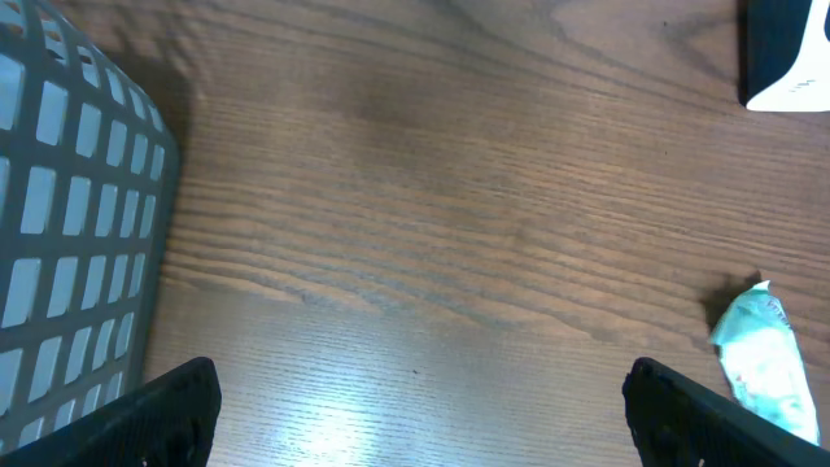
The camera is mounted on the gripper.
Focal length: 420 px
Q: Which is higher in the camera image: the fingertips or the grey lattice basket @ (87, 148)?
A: In the camera image, the grey lattice basket @ (87, 148) appears higher than the fingertips.
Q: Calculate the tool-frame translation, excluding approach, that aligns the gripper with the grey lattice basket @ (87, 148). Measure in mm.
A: The sideways and vertical offset from the gripper's axis to the grey lattice basket @ (87, 148) is 149 mm left and 24 mm up.
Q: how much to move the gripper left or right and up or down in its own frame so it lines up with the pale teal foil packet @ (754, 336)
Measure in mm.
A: Aligning the claw with the pale teal foil packet @ (754, 336) in gripper coordinates takes 247 mm right and 130 mm down.
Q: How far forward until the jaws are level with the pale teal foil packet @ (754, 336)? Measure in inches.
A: That'd be 6.8 in.
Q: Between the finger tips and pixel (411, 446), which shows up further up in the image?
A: The finger tips are further up in the image.
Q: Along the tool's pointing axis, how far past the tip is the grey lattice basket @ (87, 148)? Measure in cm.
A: The grey lattice basket @ (87, 148): 11.5 cm.
